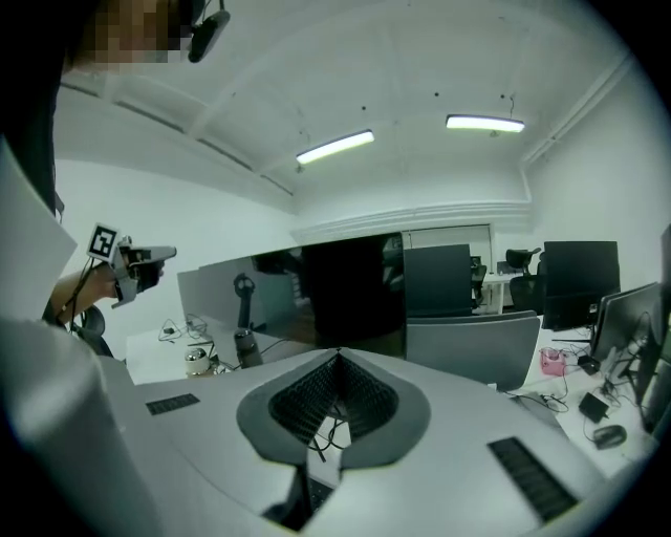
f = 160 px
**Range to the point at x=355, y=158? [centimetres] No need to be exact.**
297

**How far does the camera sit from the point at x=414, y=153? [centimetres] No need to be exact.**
267

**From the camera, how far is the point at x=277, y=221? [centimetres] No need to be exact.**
343

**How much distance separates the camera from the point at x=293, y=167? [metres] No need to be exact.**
3.16

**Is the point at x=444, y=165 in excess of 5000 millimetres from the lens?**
No

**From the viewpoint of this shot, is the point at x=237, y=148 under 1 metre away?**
No

